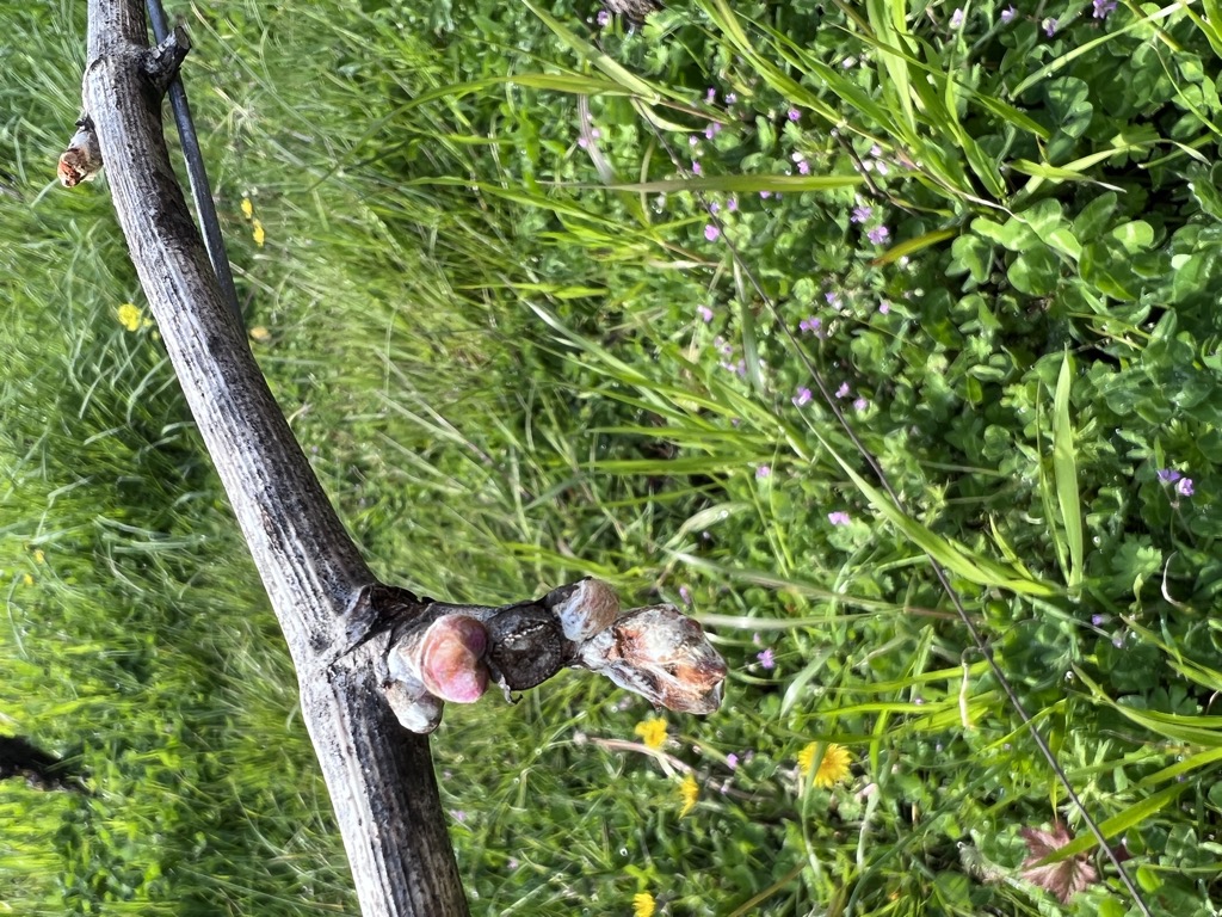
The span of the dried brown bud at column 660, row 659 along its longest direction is 1.1 centimetres.
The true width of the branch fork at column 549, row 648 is 0.7 centimetres.
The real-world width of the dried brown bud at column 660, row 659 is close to 0.8 centimetres.
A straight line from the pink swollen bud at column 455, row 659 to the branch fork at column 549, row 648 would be 0.9 centimetres long.
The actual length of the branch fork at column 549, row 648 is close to 2.7 centimetres.
